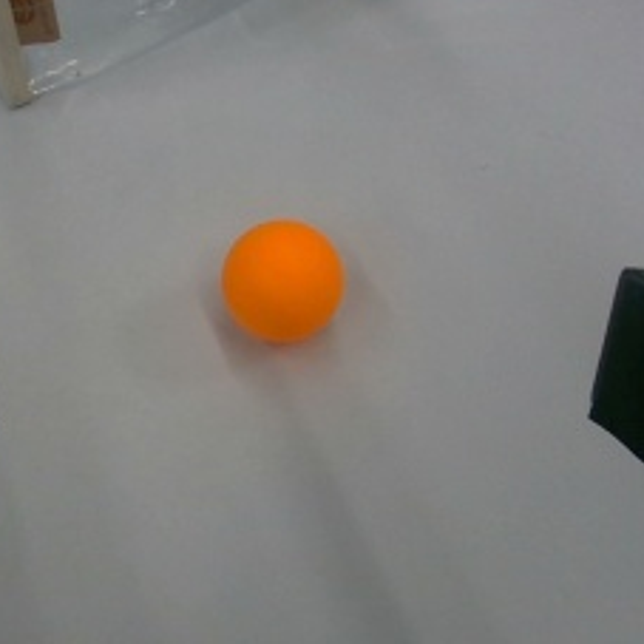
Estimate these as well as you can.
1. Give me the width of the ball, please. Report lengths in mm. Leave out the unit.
39
